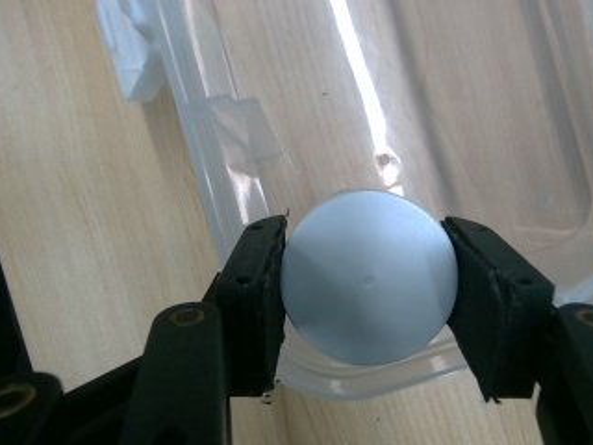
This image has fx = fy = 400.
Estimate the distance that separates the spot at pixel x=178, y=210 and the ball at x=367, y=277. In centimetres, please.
16.7 cm
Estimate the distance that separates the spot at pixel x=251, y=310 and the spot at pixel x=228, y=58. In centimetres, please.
18.9 cm
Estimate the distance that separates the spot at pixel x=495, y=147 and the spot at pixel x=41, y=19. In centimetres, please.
26.3 cm
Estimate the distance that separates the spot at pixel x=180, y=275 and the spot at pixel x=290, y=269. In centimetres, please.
15.6 cm
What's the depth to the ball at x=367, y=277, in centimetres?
8.4 cm
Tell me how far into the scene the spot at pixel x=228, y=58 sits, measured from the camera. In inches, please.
8.9 in
